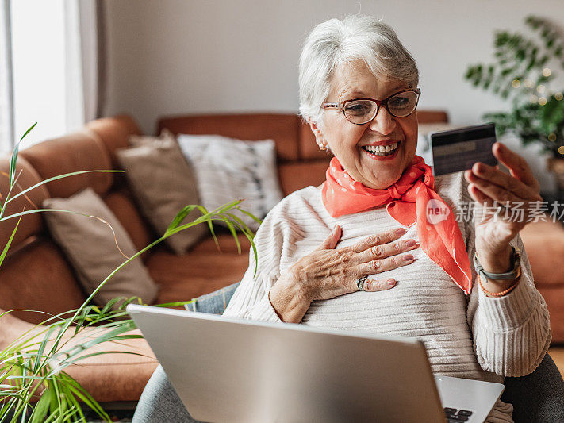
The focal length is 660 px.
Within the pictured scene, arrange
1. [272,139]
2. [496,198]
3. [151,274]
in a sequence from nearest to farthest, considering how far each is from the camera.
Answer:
[496,198], [151,274], [272,139]

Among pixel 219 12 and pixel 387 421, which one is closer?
pixel 387 421

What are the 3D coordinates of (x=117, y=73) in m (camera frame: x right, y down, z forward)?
(-0.97, -0.81, 3.88)

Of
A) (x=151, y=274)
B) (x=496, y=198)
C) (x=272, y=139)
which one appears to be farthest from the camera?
(x=272, y=139)

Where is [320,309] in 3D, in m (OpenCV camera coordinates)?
(0.07, 0.19, 1.28)

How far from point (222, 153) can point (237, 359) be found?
252cm

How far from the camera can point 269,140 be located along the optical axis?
11.7ft

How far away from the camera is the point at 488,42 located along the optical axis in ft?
11.9

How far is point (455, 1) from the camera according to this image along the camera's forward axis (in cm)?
360

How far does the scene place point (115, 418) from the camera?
4.98 feet

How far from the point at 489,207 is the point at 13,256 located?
1622 mm

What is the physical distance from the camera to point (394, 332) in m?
1.20

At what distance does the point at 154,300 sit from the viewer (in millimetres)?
2438

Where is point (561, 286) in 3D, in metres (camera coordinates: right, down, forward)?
(1.18, 0.32, 2.77)

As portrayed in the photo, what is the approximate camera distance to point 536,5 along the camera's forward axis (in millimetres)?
3531

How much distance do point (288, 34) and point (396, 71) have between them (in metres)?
2.57

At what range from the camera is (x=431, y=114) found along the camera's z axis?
3.50 meters

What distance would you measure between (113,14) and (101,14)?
0.31 meters

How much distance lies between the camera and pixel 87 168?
2.63 metres

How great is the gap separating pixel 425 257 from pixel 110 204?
1925 mm

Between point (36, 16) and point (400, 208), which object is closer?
point (400, 208)

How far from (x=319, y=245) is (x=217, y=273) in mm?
1412
